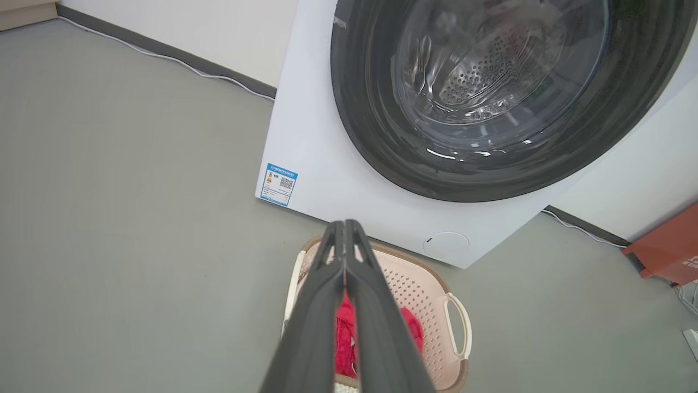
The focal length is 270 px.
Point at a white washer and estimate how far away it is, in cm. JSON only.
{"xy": [410, 157], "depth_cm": 55.9}
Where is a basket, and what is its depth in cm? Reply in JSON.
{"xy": [422, 295], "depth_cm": 59.3}
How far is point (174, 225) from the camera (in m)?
0.60
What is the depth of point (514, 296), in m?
0.88
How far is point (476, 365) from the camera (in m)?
0.66
